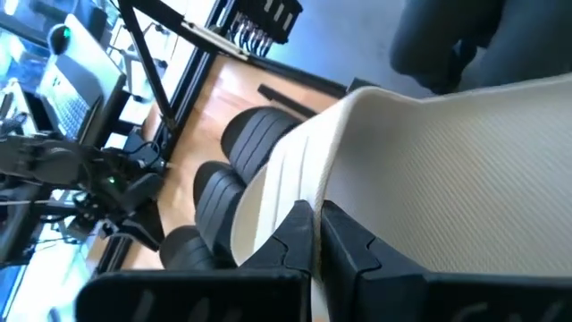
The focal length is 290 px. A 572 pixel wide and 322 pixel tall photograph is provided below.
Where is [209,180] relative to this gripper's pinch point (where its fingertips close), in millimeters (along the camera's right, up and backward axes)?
(-112, -2, -262)

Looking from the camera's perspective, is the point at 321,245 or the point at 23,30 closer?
the point at 321,245

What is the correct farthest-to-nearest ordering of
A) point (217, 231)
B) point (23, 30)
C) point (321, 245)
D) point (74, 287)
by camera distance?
point (74, 287) > point (23, 30) > point (217, 231) > point (321, 245)

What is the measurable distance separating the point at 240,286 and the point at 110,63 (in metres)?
1.043

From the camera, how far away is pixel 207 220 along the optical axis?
1.124 feet

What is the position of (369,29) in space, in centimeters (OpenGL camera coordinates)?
(39.0, 64.5, -138.7)

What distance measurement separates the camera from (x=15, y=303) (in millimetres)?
2974

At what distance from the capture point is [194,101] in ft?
2.400

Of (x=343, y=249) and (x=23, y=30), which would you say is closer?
(x=343, y=249)

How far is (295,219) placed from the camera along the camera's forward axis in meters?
0.086

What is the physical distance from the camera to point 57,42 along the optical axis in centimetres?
113.5

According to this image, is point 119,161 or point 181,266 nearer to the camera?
point 181,266

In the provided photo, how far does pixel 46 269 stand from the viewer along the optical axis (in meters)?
2.865

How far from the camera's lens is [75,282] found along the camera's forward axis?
252.1cm

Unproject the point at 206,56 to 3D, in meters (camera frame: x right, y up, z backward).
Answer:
(-0.203, 0.266, -0.716)

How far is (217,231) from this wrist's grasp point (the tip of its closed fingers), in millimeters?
238

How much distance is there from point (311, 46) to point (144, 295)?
65.58 inches

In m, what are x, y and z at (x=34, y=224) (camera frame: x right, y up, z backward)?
(-0.798, -0.189, -0.897)

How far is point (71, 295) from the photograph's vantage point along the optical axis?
8.298 feet

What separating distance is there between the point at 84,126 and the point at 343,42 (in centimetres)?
118.2

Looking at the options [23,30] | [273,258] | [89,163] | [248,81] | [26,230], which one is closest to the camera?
[273,258]

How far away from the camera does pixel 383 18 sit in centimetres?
135.7

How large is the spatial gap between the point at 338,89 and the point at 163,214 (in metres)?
0.527

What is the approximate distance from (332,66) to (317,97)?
1015mm

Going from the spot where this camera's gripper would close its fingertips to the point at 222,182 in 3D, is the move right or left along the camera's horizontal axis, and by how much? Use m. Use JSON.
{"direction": "left", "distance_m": 0.090}

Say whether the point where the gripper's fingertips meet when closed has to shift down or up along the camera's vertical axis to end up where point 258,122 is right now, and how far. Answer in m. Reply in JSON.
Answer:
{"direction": "up", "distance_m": 0.066}

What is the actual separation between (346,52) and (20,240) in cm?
148.0
